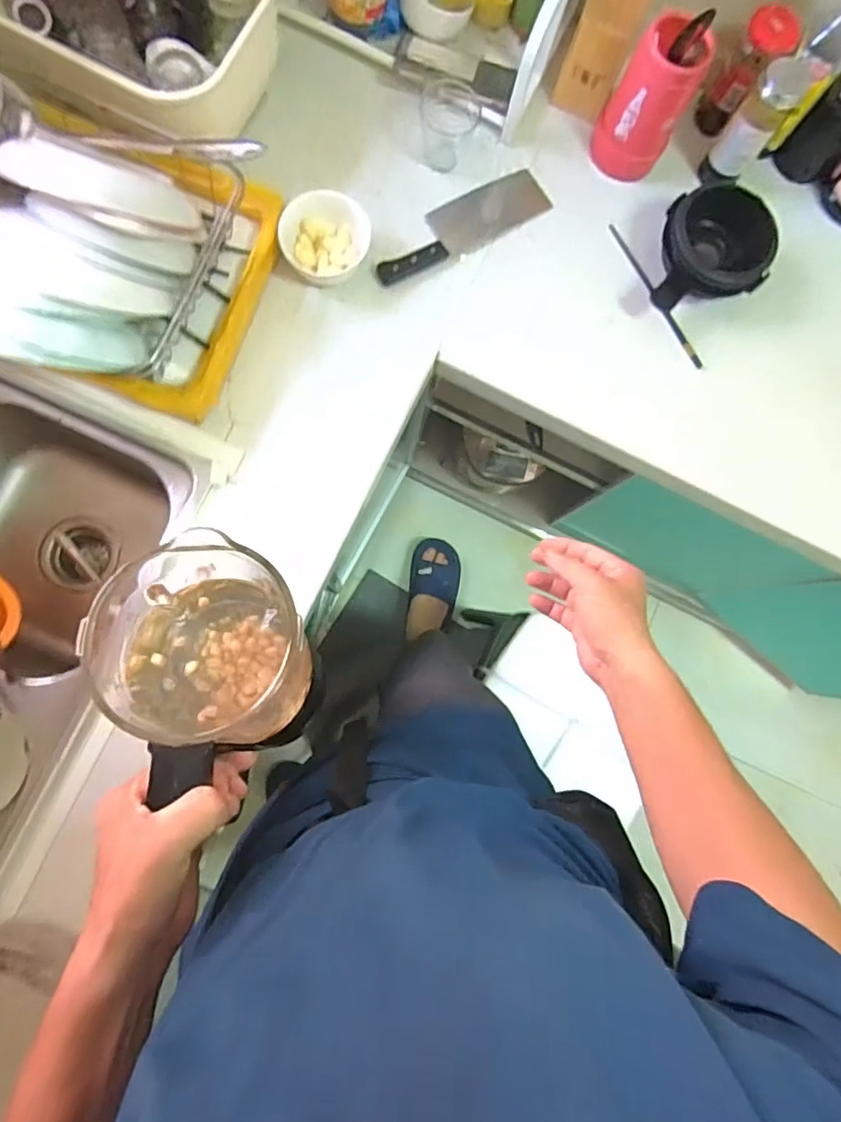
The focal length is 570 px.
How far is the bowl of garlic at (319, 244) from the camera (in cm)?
72.7
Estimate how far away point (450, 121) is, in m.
0.71
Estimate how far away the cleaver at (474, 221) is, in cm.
76.8
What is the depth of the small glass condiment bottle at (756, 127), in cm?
74.9
